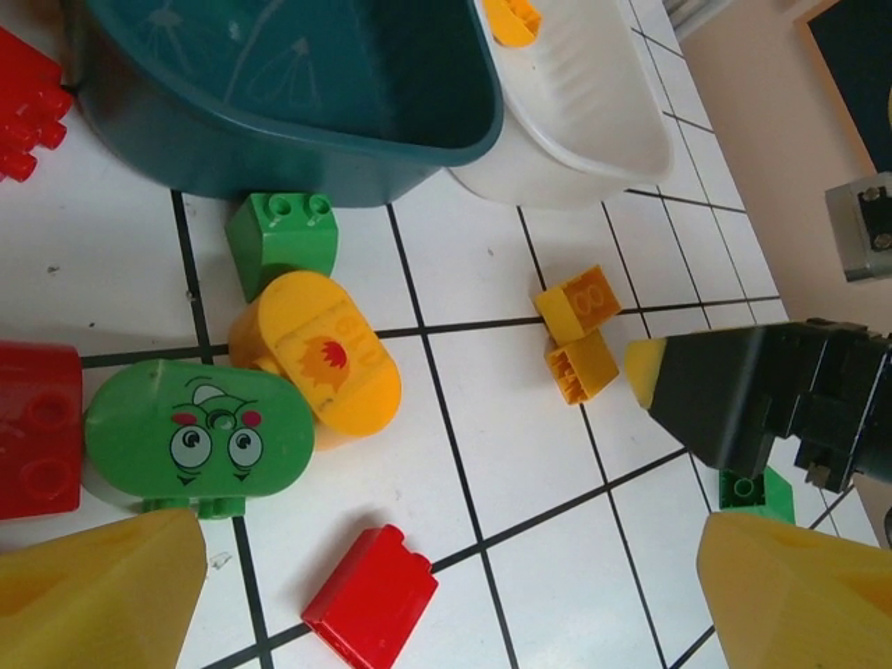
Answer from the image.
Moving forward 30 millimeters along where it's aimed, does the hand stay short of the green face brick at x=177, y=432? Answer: Yes
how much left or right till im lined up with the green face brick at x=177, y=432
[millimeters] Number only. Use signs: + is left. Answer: 75
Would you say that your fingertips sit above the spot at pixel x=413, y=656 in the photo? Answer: Yes
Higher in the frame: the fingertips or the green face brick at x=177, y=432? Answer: The green face brick at x=177, y=432
